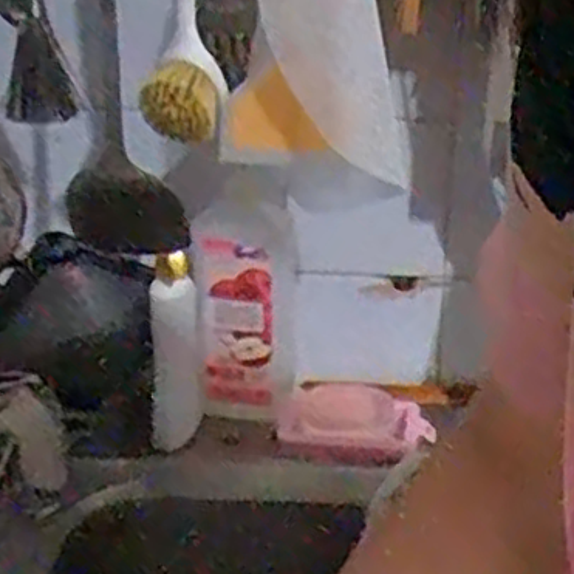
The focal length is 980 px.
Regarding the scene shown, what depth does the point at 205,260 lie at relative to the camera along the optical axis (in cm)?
89.3

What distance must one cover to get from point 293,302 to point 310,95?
0.270 metres

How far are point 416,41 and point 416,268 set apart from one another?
246 mm

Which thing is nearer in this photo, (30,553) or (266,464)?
(30,553)

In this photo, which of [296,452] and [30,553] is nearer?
[30,553]

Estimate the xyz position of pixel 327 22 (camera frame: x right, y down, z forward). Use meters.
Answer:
(0.029, -0.192, 0.711)

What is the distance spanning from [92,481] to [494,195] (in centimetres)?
41.5

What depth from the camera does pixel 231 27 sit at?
77.3cm

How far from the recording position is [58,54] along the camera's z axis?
78.5 cm

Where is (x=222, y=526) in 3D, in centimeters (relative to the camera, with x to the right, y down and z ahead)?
(-5.7, 21.2, 87.9)

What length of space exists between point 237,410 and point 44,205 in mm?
263

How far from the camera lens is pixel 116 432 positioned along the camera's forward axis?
86.2 cm

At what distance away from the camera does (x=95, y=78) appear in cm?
85.4

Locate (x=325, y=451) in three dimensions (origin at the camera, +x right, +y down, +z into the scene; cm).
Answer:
(3.7, 15.4, 92.5)

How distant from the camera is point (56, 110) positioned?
2.592ft

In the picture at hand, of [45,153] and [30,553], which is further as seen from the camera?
[45,153]

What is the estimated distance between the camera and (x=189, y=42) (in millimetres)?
728

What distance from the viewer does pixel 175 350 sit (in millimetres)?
894

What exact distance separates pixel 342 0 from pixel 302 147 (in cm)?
16.6

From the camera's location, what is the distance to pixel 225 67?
2.510ft

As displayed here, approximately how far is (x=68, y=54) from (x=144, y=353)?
0.263m
